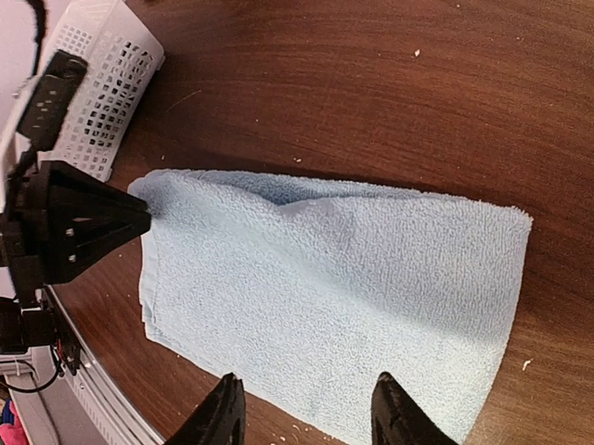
How much further away from here is pixel column 246, row 127 than pixel column 342, row 347?
A) 65 mm
B) 41 mm
Answer: A
need distance pixel column 342, row 347 to pixel column 150, row 403
A) 170 mm
B) 248 mm
Answer: B
Is the camera more than 76 mm away from pixel column 397, row 265?
A) No
B) Yes
Answer: B
Can you tell if pixel column 445, row 430 is more than 63 mm away from the camera?
A) Yes
B) No
Answer: A
How far does the camera sit from pixel column 333, row 70?
A) 212 mm
B) 331 mm
C) 517 mm
D) 136 mm
Answer: A
how far is it pixel column 264, row 32 to pixel column 445, row 430
A) 87 mm
B) 656 mm
C) 170 mm
D) 334 mm
Answer: D
